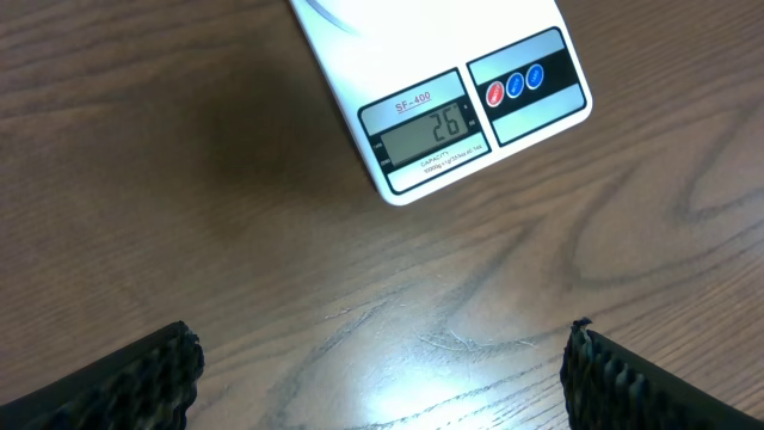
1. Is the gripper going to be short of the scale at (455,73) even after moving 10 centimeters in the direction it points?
Yes.
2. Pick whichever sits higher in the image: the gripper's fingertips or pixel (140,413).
The gripper's fingertips.
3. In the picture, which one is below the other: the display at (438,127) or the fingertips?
The fingertips.
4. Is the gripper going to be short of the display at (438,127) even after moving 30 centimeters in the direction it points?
No.
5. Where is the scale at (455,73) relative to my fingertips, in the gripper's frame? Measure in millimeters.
Right 43 millimeters, then up 46 millimeters, then forward 176 millimeters.
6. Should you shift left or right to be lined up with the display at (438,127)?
Right.
